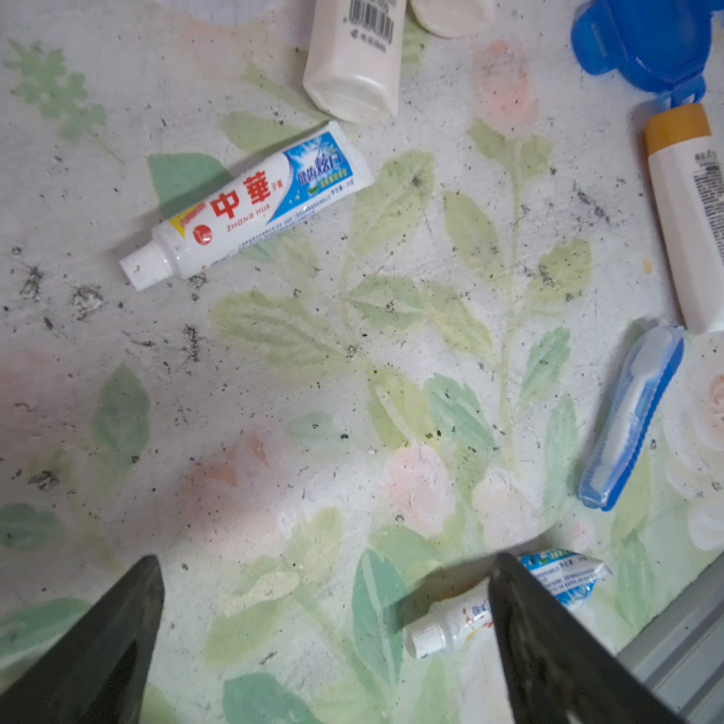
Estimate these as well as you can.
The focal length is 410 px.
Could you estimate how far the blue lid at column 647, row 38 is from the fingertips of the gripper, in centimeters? 31.7 cm
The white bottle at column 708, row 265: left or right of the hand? right
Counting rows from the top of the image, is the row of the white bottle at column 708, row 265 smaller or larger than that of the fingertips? smaller
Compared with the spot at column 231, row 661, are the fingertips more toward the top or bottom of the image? top
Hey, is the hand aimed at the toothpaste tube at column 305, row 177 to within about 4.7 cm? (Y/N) N
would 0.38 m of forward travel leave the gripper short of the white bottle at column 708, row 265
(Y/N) N
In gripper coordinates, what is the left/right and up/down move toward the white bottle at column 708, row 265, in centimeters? right 20.5 cm and up 2.7 cm
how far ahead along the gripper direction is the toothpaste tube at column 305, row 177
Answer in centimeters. 10.6 cm
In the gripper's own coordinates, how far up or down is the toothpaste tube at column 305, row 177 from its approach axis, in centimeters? up 7.3 cm
